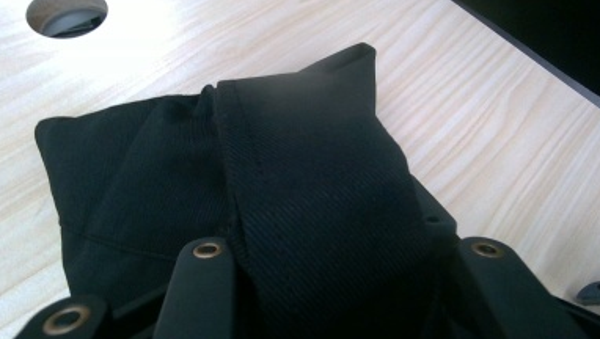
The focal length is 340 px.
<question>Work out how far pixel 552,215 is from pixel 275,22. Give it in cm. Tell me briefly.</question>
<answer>Close to 22.4 centimeters.</answer>
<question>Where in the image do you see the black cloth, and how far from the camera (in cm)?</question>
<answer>277,179, 7.9 centimeters</answer>
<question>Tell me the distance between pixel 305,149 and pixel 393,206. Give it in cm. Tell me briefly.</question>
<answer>I'd say 2.5 centimeters.</answer>
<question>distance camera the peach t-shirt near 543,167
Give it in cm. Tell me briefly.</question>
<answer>I can't answer that: there isn't a peach t-shirt in the photo.</answer>
